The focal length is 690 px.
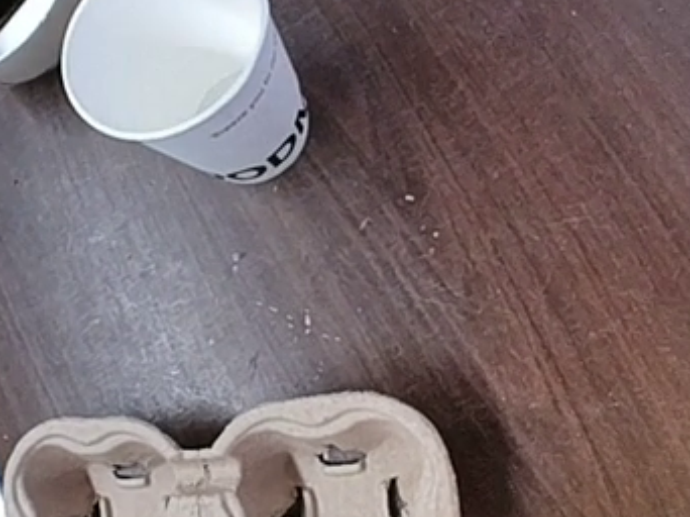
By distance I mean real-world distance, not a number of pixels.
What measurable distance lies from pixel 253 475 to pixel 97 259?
14.8cm

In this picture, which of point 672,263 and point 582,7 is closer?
point 672,263

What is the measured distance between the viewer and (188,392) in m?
0.33

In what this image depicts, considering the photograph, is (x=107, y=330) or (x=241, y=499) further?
(x=107, y=330)

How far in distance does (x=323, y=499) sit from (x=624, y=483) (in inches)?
5.44

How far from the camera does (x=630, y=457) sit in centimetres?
28.5

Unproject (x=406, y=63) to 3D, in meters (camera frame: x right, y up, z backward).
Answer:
(0.033, 0.098, -0.338)

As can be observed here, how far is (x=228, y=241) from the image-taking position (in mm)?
340

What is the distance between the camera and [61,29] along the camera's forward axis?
337mm

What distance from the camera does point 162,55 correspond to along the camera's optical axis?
27.1 centimetres

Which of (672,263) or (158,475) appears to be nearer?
(672,263)

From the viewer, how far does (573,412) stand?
0.29 m

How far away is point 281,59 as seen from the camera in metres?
0.27

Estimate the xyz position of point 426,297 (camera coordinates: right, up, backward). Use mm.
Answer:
(38, -18, -317)

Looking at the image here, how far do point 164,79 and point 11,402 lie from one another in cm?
21.1

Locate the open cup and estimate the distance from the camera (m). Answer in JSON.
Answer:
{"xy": [182, 57], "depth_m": 0.272}

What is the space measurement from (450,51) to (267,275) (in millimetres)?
145

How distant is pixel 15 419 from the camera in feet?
1.14
